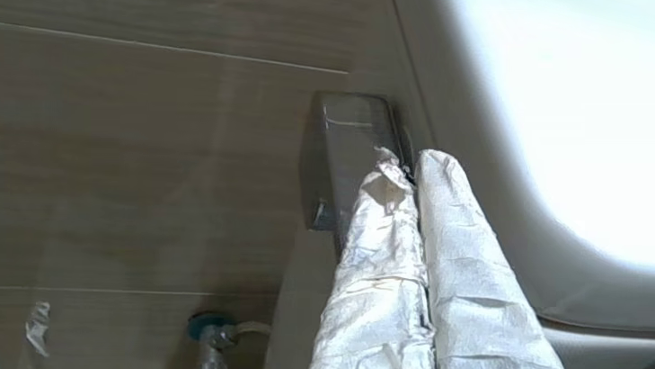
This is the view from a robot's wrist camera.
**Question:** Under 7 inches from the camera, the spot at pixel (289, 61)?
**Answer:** no

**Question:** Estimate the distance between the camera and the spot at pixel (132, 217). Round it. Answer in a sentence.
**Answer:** In this image, the depth of the spot at pixel (132, 217) is roughly 20 inches.

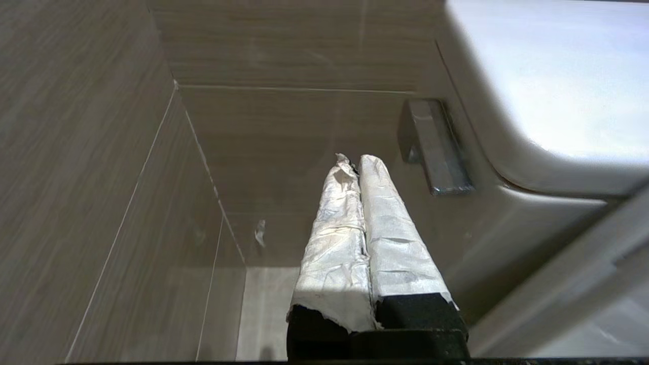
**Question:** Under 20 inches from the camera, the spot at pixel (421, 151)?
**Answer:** yes

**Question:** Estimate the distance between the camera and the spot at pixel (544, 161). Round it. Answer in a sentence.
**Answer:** In this image, the depth of the spot at pixel (544, 161) is roughly 7 inches.

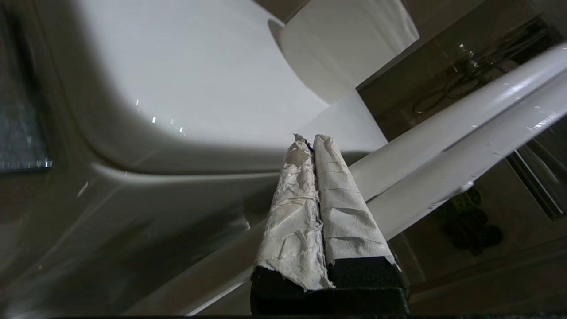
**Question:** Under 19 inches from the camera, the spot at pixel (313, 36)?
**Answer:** yes

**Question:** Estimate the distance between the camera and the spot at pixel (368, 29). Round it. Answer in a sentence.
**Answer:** In this image, the depth of the spot at pixel (368, 29) is roughly 9 inches.

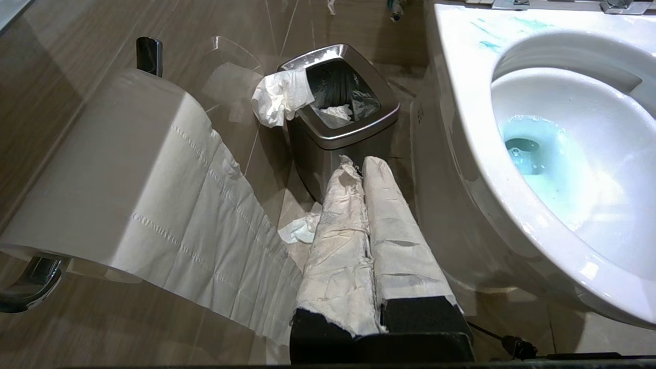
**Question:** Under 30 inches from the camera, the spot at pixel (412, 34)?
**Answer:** no

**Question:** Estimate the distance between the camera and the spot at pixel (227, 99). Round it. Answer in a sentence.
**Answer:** In this image, the depth of the spot at pixel (227, 99) is roughly 18 inches.

